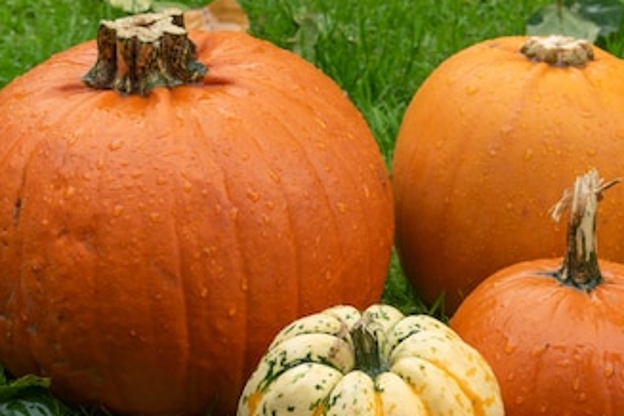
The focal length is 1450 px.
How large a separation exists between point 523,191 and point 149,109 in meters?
0.80

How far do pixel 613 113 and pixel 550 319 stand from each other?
0.59 m

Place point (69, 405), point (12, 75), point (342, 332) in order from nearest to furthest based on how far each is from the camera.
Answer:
point (342, 332) < point (69, 405) < point (12, 75)

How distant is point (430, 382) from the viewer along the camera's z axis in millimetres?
2419

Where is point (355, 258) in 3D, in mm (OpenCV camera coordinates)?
(89, 102, 2925)

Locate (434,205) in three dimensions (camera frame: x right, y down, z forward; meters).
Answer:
(0.27, -0.01, 3.15)

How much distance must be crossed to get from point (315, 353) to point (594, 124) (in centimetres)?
91

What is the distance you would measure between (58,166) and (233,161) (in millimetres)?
333

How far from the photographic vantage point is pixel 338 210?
2872 mm

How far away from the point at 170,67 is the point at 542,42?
2.75 ft

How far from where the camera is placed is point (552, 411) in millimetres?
2661

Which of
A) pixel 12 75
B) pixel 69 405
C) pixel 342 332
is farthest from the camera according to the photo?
pixel 12 75

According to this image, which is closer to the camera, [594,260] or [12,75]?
[594,260]

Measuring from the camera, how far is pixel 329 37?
14.1 ft

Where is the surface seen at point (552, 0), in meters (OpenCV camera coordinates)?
(0.79, -0.68, 4.75)

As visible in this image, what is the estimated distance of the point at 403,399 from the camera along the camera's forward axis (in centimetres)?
239

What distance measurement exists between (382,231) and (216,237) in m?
0.41

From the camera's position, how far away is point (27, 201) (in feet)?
9.17

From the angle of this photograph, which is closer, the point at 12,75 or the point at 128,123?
the point at 128,123

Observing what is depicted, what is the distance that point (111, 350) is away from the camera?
2.80 metres

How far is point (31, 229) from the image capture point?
2.78 metres

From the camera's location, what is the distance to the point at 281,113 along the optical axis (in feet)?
9.56

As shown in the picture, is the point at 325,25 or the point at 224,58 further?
the point at 325,25
